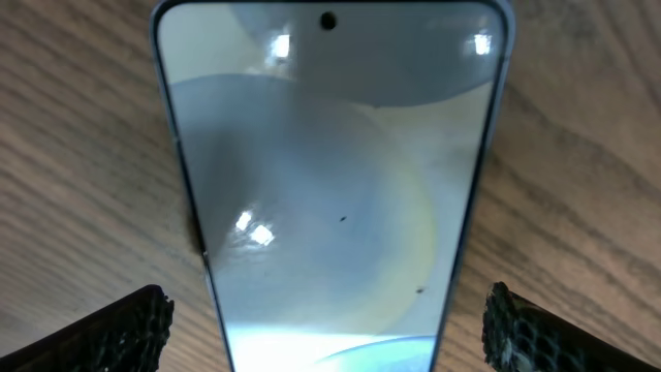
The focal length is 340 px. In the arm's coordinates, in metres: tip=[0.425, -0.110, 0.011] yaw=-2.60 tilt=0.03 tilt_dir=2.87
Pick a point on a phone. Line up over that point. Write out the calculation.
Phone: pixel (332, 97)
Going straight down, the gripper lands at: (327, 286)
Gap right in the picture ≈ 0.001 m
Gap up in the picture ≈ 0.056 m
Picture right, in the arm's axes = (cos(yaw), sin(yaw)) = (cos(-2.60), sin(-2.60)) = (-0.857, -0.516)
Picture up, in the arm's axes = (-sin(yaw), cos(yaw)) = (0.516, -0.857)
Move = gap right * picture right + gap up * picture up = 0.001 * (-0.857, -0.516) + 0.056 * (0.516, -0.857) = (0.028, -0.049) m
Target = tip + move = (0.425, -0.110) + (0.028, -0.049) = (0.453, -0.159) m
Length of the move = sqrt(0.028^2 + (-0.049)^2) = 0.056 m
Lined up to begin with (within 0.02 m)? 0.056 >= 0.02, so no
